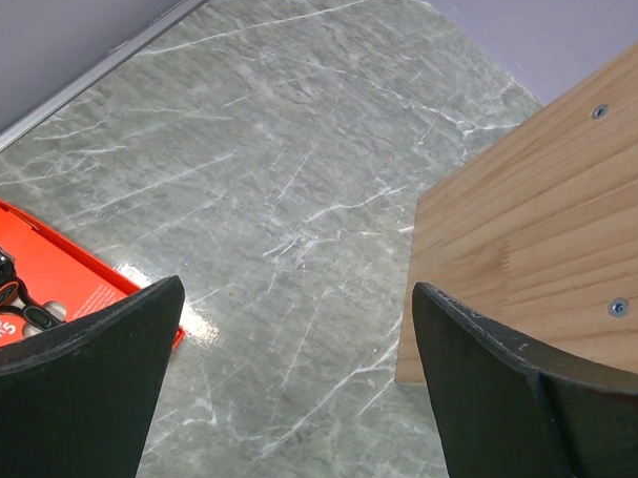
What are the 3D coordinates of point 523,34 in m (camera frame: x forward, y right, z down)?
(0.562, 0.280, -0.280)

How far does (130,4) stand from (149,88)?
86 mm

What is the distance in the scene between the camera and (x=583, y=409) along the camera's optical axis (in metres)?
0.056

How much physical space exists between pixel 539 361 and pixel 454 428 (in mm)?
39

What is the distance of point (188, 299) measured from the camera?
1.093 feet

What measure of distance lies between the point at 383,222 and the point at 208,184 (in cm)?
17.9

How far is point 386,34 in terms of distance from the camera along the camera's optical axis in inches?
20.62

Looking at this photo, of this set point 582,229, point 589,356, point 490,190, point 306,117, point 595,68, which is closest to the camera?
point 589,356

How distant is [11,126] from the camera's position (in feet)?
1.070

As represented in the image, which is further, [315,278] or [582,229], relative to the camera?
[315,278]

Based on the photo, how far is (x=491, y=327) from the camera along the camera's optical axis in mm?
100

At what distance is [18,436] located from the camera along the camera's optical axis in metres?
0.067

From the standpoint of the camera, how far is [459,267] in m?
0.343

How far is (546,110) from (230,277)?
0.925ft

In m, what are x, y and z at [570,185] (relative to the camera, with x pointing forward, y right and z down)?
(0.264, 0.161, -0.034)

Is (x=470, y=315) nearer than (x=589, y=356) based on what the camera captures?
Yes

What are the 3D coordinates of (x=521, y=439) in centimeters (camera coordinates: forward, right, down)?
(7.2, 3.6, 3.5)

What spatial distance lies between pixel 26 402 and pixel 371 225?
370 millimetres

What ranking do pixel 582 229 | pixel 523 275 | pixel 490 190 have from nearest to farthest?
pixel 582 229 < pixel 523 275 < pixel 490 190

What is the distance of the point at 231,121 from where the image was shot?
401 millimetres

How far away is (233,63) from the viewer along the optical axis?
423 mm

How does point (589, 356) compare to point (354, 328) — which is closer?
point (589, 356)
